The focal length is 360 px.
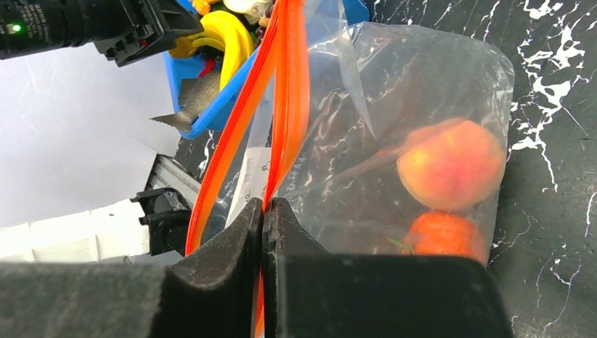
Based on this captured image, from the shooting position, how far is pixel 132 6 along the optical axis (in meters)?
0.339

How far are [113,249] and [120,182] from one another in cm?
36.3

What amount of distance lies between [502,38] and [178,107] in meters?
0.404

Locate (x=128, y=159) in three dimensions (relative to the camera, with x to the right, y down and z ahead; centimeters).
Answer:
(-36.0, -1.9, 73.4)

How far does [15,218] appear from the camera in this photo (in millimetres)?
628

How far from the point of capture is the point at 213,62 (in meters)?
0.600

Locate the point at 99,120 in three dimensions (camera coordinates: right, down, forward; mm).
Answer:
(-388, -94, 673)

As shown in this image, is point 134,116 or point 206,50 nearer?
point 206,50

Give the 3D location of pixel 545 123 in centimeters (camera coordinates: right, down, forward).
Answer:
(21.3, -3.9, 31.2)

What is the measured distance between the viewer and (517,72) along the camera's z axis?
33.6 cm

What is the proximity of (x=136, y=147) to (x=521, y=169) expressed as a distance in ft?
2.249

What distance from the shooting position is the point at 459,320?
31mm

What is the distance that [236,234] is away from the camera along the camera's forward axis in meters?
0.102

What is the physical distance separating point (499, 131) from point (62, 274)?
349 mm

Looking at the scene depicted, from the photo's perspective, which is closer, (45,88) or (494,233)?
(494,233)

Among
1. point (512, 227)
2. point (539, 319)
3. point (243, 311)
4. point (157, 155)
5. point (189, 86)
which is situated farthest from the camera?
point (157, 155)

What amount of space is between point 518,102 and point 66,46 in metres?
0.417

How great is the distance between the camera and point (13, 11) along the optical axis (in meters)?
0.262

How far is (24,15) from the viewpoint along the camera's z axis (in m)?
0.269

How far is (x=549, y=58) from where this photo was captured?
12.61 inches

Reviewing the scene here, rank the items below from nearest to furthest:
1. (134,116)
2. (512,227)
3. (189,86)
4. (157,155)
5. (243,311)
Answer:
1. (243,311)
2. (512,227)
3. (189,86)
4. (134,116)
5. (157,155)

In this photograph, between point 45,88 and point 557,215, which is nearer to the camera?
point 557,215

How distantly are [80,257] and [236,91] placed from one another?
0.872 feet
